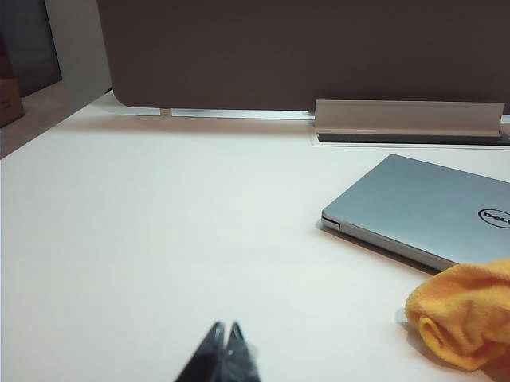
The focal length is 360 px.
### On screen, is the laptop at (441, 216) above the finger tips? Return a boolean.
True.

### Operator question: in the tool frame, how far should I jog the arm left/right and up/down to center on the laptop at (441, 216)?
Aligning the claw with the laptop at (441, 216) in the gripper's frame takes 21 centimeters right and 14 centimeters down.

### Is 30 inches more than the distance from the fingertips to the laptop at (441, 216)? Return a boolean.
true

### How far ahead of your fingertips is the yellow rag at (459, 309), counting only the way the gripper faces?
About 13 centimeters, forward only.

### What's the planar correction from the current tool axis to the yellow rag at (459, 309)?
Move the gripper 15 centimeters right and 12 centimeters down.

